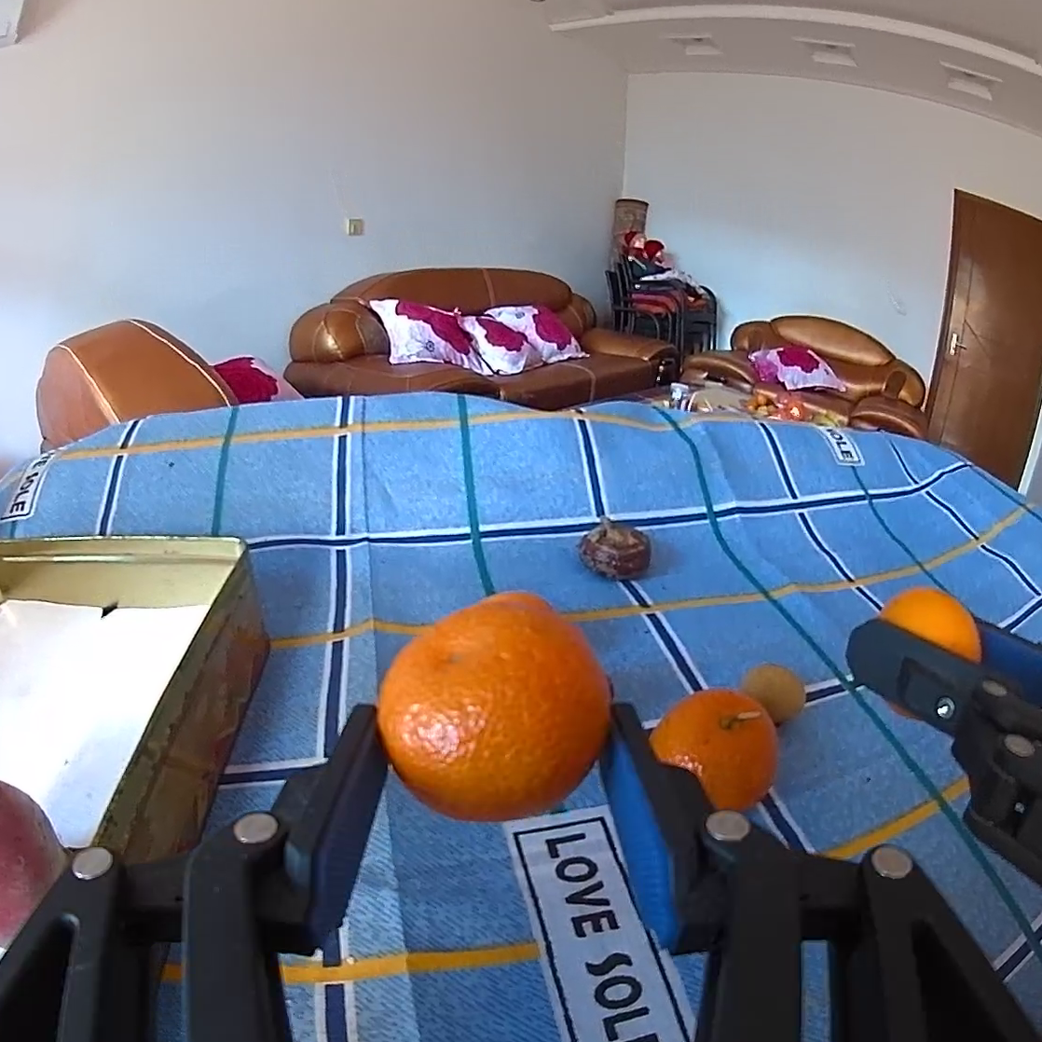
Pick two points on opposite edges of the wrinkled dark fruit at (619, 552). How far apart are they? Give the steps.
Actual size ≈ 4.0 cm
Edges: (581, 539), (650, 563)
Apparent size = √((650 − 581)² + (563 − 539)²) = 73 px
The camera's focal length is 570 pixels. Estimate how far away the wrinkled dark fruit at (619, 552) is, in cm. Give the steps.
Distance = focal length × actual size ÷ apparent size = 570 × 4.0 ÷ 73 = 31.2 cm
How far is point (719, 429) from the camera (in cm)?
38.4
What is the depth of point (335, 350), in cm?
225.9
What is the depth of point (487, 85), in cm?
248.2
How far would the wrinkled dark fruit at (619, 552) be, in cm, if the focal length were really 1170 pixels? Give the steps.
Distance = focal length × actual size ÷ apparent size = 1170 × 4.0 ÷ 73 = 64.1 cm
